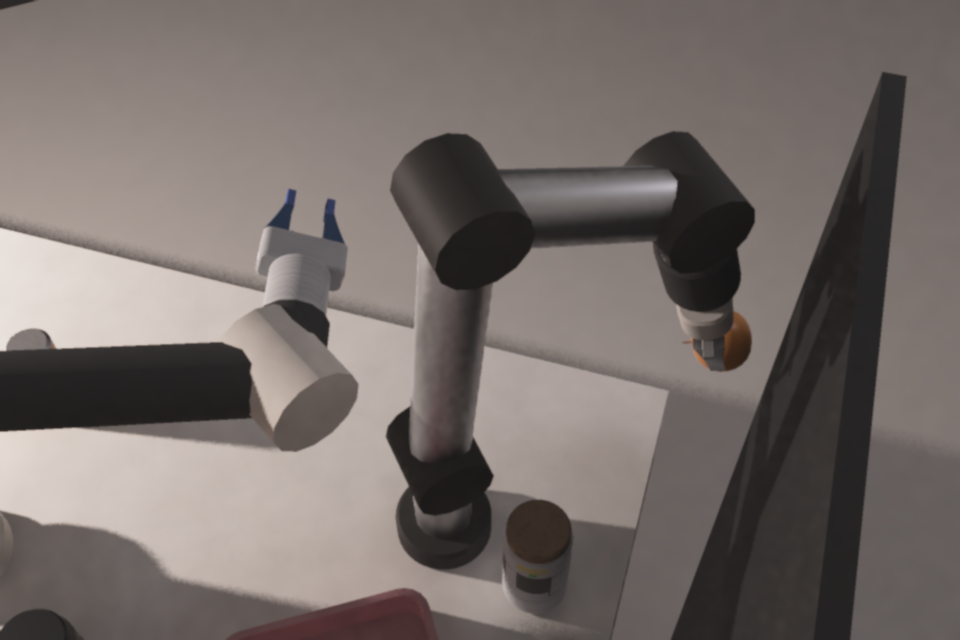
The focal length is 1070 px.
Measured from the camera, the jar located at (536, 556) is 104.8cm away.
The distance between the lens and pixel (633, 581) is 211.8cm.
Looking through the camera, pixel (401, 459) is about 107.4cm away.
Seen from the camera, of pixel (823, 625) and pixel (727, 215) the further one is pixel (727, 215).
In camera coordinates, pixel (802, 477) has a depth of 80.1cm.
